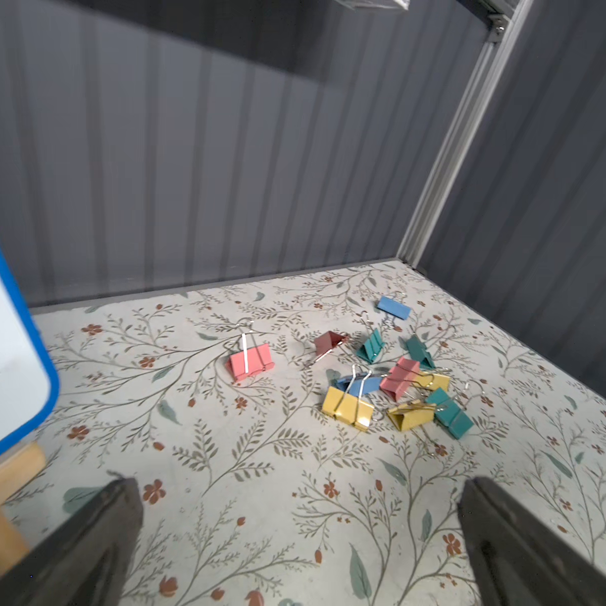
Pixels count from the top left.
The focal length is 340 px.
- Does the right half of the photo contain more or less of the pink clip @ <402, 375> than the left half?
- more
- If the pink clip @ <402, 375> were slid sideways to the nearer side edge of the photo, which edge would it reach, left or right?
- right
